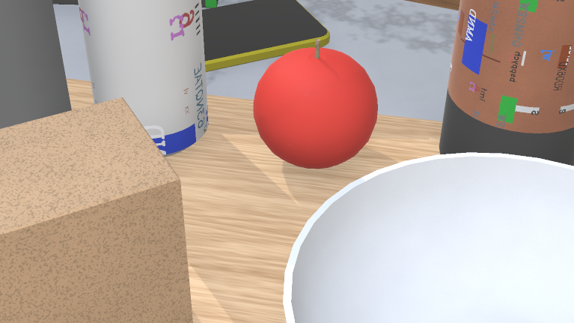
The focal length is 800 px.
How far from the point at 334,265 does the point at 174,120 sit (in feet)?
0.458

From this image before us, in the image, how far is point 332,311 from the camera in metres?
0.330

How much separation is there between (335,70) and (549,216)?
127mm

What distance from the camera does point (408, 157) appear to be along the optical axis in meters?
0.453

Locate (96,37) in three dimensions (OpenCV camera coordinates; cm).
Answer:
(-9.6, -6.3, 40.5)

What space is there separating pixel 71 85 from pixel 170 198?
0.260 metres

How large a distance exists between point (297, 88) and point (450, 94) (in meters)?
0.086

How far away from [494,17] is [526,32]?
1.7 cm

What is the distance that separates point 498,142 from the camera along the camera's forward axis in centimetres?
41.1

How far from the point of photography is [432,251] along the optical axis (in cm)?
36.8

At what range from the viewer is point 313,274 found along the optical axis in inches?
12.89

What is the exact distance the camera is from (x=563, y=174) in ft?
1.188

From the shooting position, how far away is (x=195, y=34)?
16.51 inches

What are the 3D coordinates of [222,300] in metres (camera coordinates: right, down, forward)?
(-0.029, 0.063, 0.365)

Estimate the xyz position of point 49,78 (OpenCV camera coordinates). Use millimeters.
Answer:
(-125, -44, 422)

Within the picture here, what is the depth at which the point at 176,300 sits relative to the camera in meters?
0.308

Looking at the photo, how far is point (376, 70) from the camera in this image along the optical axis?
0.531 m
